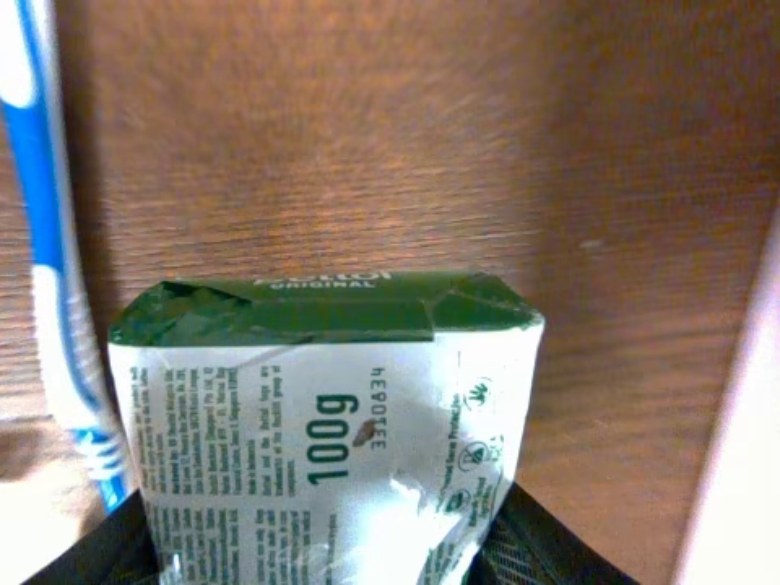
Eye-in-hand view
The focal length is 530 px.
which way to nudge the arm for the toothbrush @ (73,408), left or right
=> Left, that's it.
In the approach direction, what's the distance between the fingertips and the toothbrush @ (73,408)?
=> Close to 2.1 cm.
